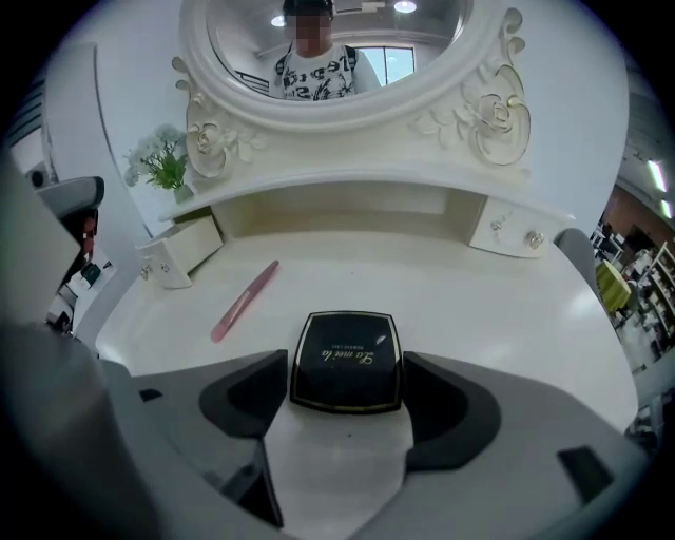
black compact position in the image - (x=345, y=361)
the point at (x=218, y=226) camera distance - 23.7 cm
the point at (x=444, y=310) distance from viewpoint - 12.6 cm
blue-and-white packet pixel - not in view
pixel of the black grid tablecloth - no black grid tablecloth in this image
